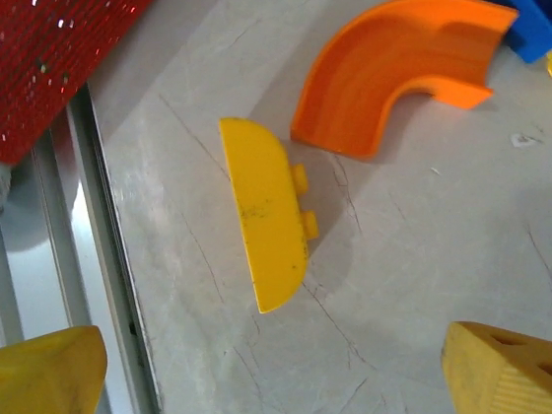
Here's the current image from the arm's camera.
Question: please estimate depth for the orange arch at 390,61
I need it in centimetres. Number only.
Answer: 13.9

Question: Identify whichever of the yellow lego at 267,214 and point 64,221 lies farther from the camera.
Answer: point 64,221

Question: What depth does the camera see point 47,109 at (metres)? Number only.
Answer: 0.137

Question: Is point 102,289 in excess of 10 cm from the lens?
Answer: yes

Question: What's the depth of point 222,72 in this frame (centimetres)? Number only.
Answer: 15.6

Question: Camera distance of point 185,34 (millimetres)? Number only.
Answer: 157

